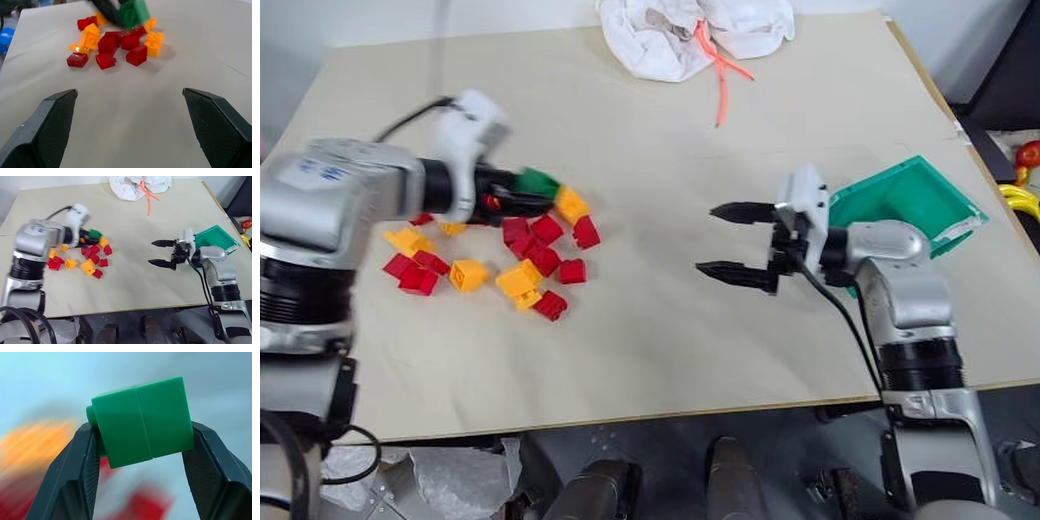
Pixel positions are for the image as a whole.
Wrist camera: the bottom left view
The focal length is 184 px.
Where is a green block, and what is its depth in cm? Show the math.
Location: (140, 421)
Opposite edges: (100, 433), (189, 412)
Size in pixels = √((189 − 100)² + (433 − 412)²) = 91 px
Actual size ≈ 3.9 cm
Depth = focal length × actual size ÷ size in pixels = 184 × 3.9 ÷ 91 = 7.9 cm
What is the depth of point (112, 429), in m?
0.079
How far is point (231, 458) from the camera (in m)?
0.064
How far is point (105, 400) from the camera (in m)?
0.078
